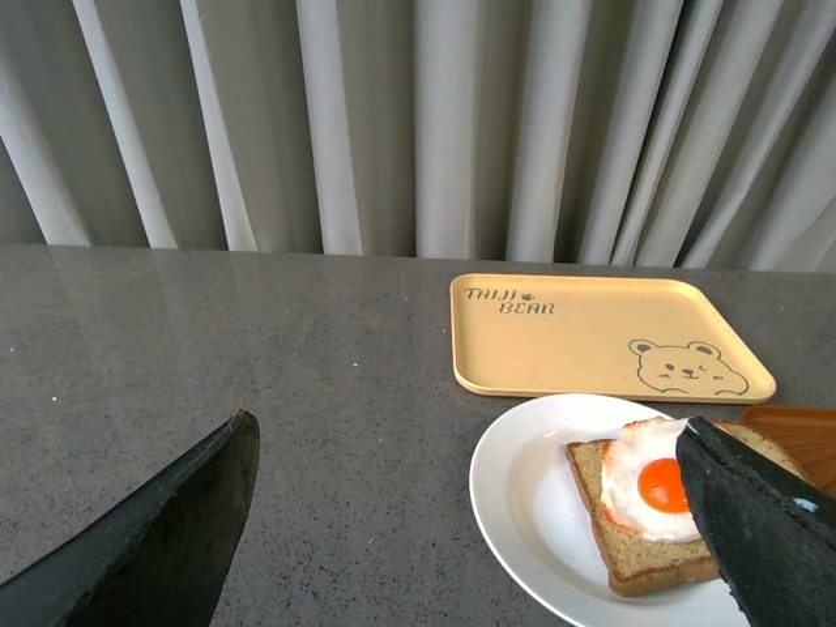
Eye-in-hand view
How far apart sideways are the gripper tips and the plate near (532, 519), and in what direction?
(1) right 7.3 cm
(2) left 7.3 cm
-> (1) right 7.3 cm
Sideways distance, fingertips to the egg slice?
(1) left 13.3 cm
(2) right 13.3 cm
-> (2) right 13.3 cm
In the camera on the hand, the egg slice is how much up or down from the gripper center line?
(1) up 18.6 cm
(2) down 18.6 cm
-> (2) down 18.6 cm
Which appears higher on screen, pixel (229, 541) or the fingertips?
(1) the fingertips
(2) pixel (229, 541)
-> (1) the fingertips
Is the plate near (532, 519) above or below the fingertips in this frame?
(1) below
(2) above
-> (1) below
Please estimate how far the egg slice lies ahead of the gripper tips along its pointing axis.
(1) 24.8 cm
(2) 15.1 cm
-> (2) 15.1 cm
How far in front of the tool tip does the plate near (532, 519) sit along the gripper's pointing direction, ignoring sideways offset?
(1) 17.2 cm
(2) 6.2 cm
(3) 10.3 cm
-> (1) 17.2 cm
